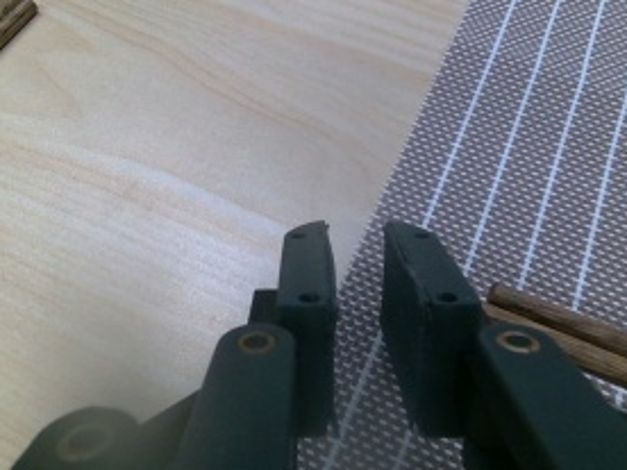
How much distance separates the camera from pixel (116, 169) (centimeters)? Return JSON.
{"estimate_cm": 12.9}

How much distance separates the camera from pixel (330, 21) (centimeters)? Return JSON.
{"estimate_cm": 15.1}

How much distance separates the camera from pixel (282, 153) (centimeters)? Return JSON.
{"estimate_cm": 13.1}

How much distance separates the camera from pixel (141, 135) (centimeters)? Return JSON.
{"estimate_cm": 13.3}

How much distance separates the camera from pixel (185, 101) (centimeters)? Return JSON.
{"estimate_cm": 13.8}

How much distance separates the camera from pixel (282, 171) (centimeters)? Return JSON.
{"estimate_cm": 12.8}

